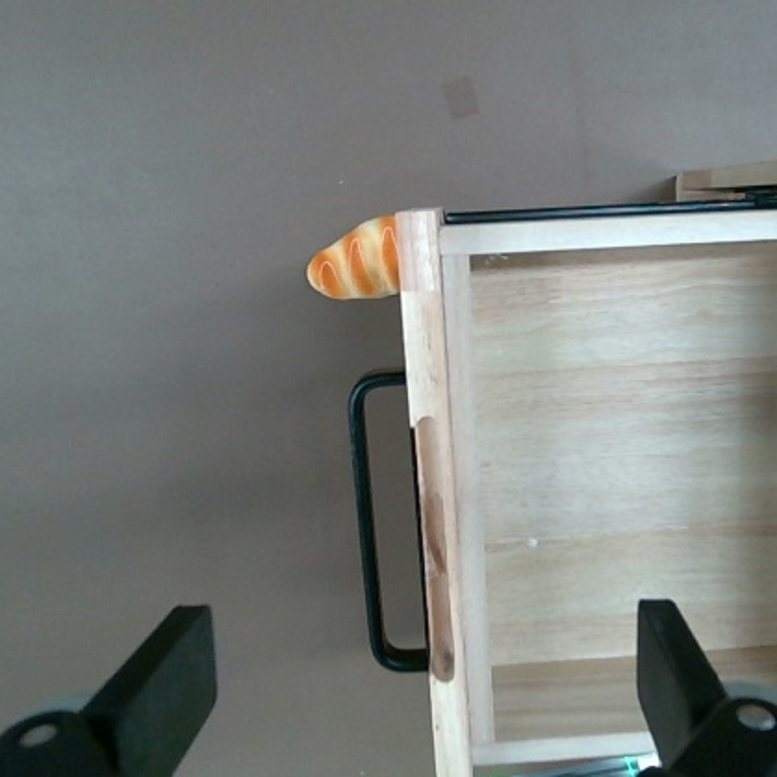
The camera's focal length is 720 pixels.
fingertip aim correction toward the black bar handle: left by 2.9 cm, down by 15.6 cm
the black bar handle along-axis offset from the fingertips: 21.1 cm
